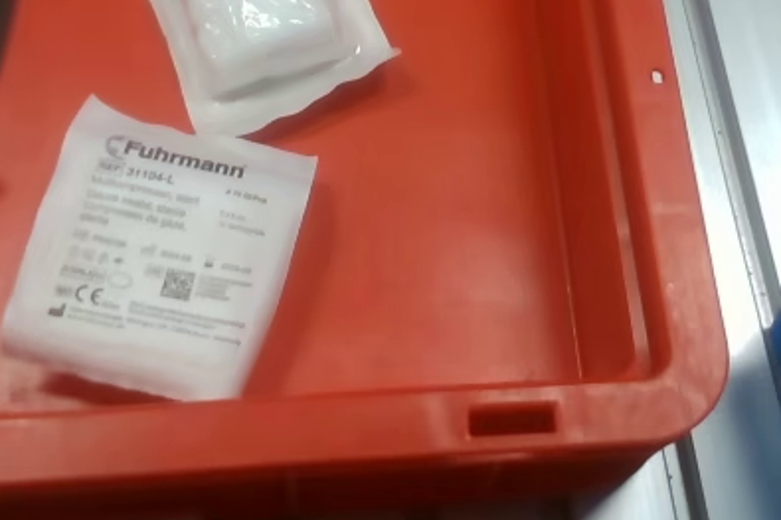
Operator: the white printed bandage packet at 155,263 how wide
Tell me briefly.
Robot: About 2.8 inches across.
Operator: Depth estimate for the white printed bandage packet at 155,263, please. Tell me briefly.
Robot: It's about 13.7 inches away.
